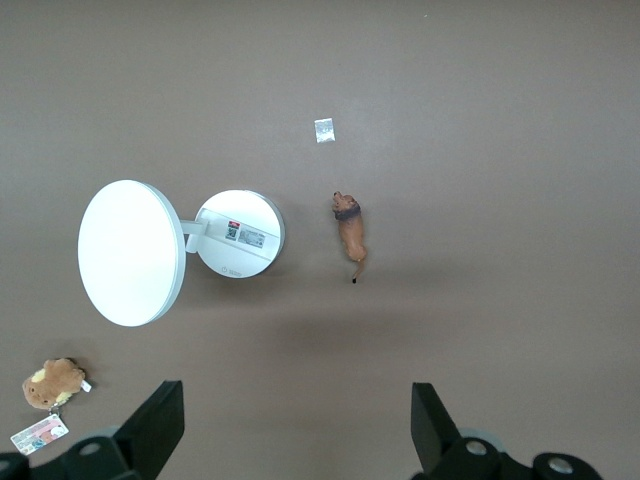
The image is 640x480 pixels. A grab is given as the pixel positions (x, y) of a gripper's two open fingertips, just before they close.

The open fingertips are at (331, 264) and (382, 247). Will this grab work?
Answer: No

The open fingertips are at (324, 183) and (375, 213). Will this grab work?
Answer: Yes

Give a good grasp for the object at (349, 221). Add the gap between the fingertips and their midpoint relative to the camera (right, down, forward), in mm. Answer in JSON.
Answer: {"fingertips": [[322, 222], [375, 209]], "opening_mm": 68, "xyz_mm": [32, -36, 485]}

